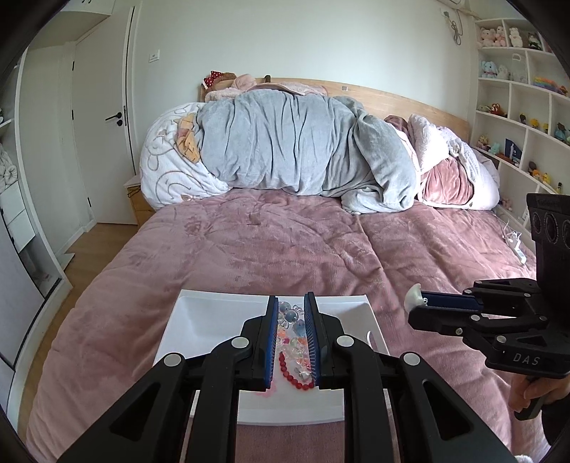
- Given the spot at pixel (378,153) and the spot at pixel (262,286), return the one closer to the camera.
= spot at pixel (262,286)
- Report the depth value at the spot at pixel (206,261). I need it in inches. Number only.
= 19.1
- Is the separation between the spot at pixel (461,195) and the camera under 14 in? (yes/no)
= no
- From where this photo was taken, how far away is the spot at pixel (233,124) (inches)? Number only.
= 25.8
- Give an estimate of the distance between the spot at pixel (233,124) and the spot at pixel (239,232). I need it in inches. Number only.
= 15.4
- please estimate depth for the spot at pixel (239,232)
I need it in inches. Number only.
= 23.7
